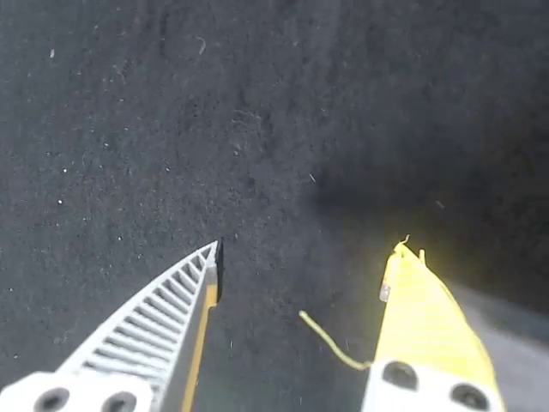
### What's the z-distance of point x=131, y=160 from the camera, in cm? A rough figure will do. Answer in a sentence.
Looking through the camera, point x=131, y=160 is about 18 centimetres away.

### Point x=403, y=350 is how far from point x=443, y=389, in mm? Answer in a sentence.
In the real scene, point x=443, y=389 and point x=403, y=350 are separated by 14 millimetres, point to point.

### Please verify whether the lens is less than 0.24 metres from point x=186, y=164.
yes

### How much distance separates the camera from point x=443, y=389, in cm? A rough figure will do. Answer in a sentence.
Point x=443, y=389 lies at roughly 7 centimetres from the camera.

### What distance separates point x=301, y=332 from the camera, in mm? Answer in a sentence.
The z-distance from the camera to point x=301, y=332 is 164 millimetres.

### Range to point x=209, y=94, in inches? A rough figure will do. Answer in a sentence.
The depth of point x=209, y=94 is 6 inches.

